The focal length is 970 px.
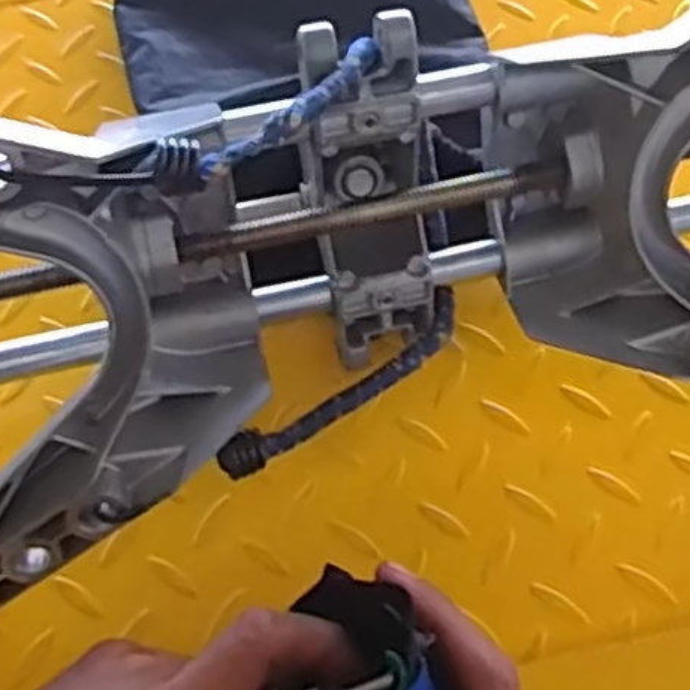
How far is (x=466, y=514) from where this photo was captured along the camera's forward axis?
1.536ft

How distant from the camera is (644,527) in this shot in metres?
0.468

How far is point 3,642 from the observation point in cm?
44.0

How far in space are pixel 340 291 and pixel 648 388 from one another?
0.167 m

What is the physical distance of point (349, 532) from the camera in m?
0.464

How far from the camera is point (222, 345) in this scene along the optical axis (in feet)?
1.488

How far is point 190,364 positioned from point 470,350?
0.475 feet

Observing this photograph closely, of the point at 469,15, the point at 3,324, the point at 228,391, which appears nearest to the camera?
the point at 228,391

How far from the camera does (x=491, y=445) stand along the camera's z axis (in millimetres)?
480

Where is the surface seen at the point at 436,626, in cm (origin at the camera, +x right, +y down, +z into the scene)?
(3.1, 9.4, 34.3)

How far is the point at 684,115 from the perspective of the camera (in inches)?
15.72

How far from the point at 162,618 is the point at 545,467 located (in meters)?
0.190

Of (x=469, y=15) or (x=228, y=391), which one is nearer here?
(x=228, y=391)

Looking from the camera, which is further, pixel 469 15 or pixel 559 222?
pixel 469 15

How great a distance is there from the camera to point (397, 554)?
0.461m

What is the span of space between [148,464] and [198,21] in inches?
10.30

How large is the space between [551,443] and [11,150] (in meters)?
0.290

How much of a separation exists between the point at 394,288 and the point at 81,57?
0.262m

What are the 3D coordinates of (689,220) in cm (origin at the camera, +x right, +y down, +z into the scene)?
(17.4, -6.4, 48.6)

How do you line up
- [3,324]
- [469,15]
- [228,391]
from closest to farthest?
[228,391] < [3,324] < [469,15]

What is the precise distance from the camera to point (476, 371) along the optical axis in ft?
1.623

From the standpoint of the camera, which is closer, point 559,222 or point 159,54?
point 559,222

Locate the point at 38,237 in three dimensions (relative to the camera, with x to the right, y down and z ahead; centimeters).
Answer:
(-11.8, -4.2, 37.0)
